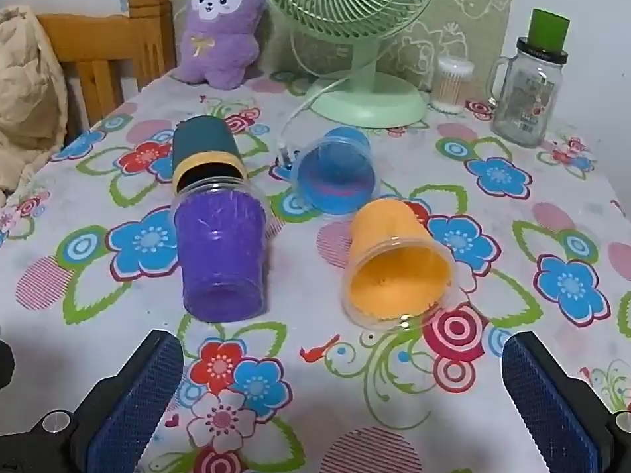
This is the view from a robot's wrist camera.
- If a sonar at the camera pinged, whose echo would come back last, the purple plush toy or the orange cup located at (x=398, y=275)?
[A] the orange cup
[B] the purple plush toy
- [B]
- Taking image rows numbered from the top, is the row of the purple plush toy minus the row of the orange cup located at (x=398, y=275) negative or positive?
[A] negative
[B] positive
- [A]
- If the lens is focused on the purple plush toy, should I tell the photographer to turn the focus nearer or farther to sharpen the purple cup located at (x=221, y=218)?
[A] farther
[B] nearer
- [B]
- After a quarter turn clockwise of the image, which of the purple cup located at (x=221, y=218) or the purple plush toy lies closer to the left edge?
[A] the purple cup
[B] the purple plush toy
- [A]
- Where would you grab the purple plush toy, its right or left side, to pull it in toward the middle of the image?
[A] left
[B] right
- [B]
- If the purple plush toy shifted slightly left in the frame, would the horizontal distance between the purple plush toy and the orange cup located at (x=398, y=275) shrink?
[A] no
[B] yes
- [A]
